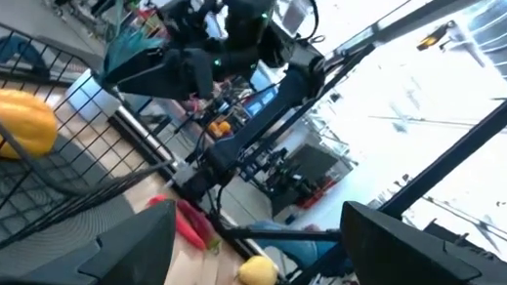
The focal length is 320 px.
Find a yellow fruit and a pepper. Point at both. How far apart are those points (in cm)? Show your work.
Yellow fruit: at (259, 269), depth: about 65.7 cm
Pepper: at (186, 230), depth: about 61.0 cm
Offset in the image plane: about 17.1 cm
Depth offset = 65.7 - 61.0 = 4.7 cm
Straight-line distance = sqrt(offset in the image plane^2 + depth offset^2) = sqrt(17.1^2 + 4.7^2) = 17.7 cm
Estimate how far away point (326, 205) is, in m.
4.46
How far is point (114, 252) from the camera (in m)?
0.07
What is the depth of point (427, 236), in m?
0.08
